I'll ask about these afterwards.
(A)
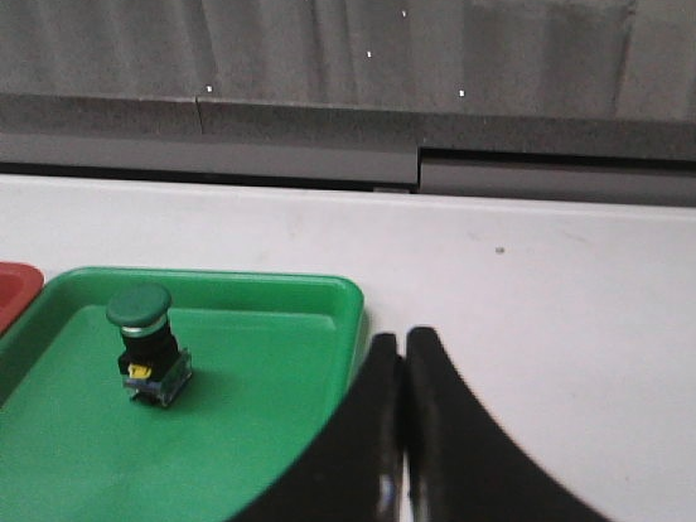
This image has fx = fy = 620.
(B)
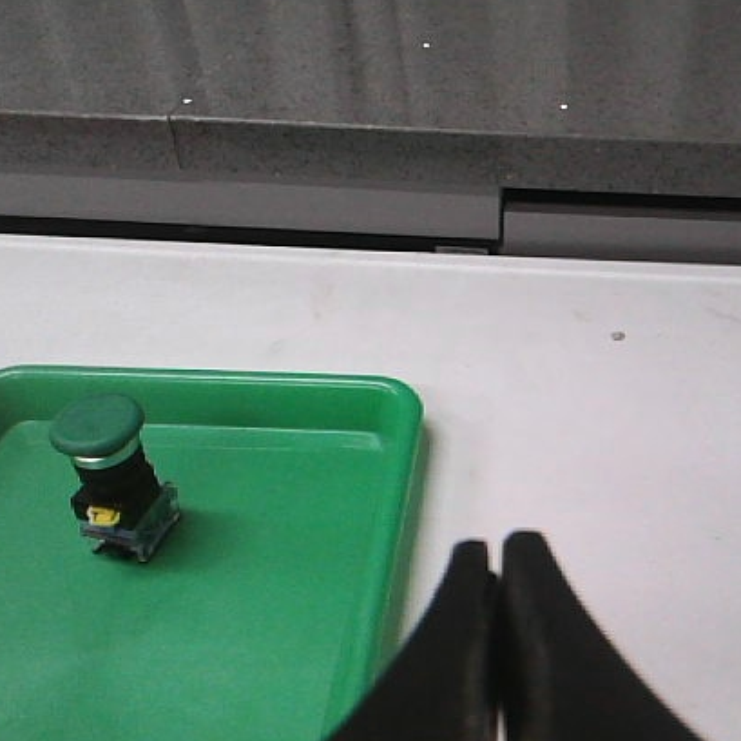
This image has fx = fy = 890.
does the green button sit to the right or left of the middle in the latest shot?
Left.
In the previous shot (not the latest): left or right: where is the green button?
Left.
